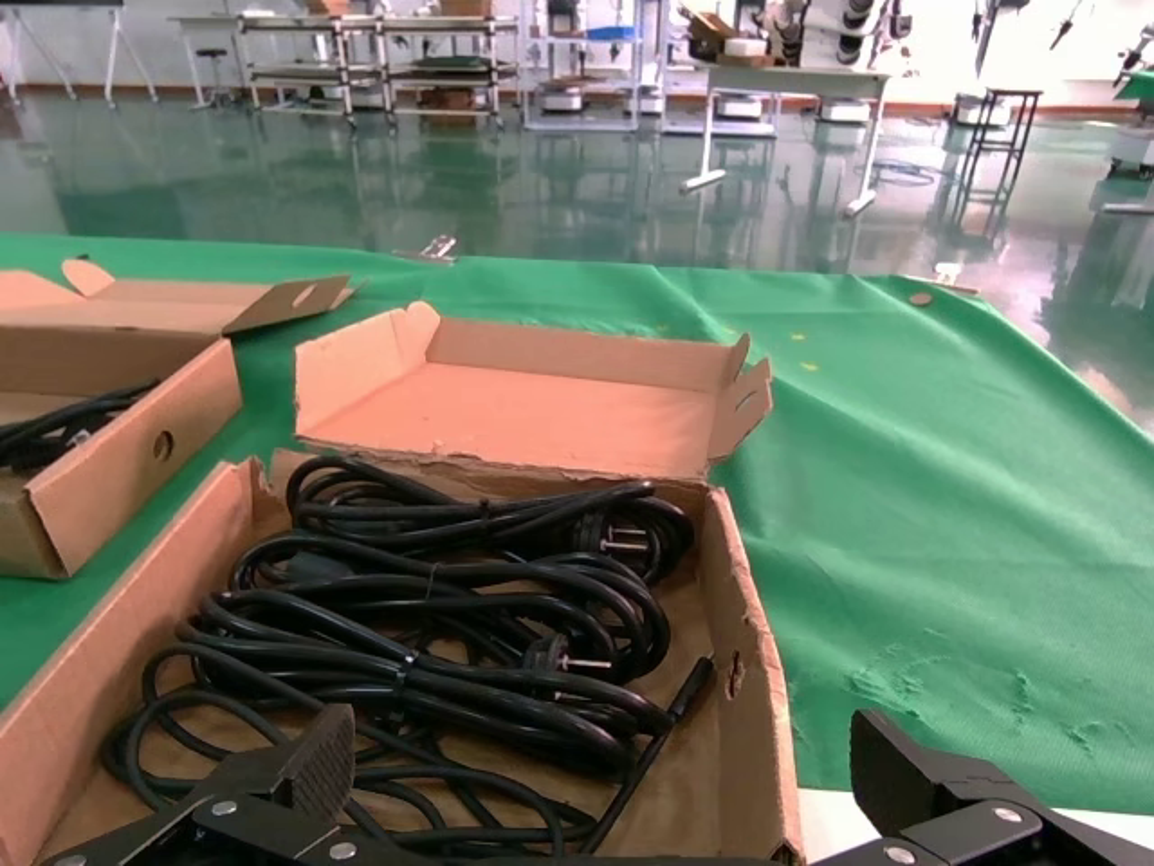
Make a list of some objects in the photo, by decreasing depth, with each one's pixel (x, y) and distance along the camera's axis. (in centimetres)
1. black stool: [219, 96]; 534.2 cm
2. metal shelf rack: [339, 74]; 502.2 cm
3. metal shelf rack: [491, 73]; 475.8 cm
4. metal shelf rack: [549, 64]; 475.6 cm
5. metal shelf rack: [669, 121]; 458.0 cm
6. black stool: [1014, 148]; 414.7 cm
7. open cardboard box: [709, 29]; 299.5 cm
8. white table: [722, 78]; 299.3 cm
9. open cardboard box: [60, 345]; 47.5 cm
10. open cardboard box: [464, 410]; 45.2 cm
11. black power cable: [26, 446]; 40.0 cm
12. green tablecloth: [945, 531]; 37.3 cm
13. black power cable: [523, 625]; 29.3 cm
14. white table: [833, 823]; 23.8 cm

